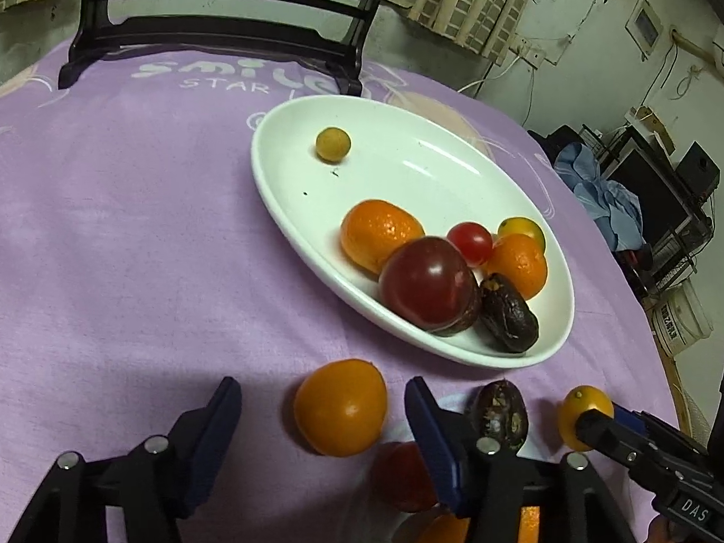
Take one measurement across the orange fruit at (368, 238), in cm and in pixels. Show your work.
Actual span ≈ 3.6 cm
Endpoints: (347, 256), (403, 209)
Span in pixels = √((403 - 347)² + (256 - 209)²) = 73 px
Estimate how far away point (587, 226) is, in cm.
37.0
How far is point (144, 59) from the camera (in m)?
0.27
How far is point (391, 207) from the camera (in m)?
0.15
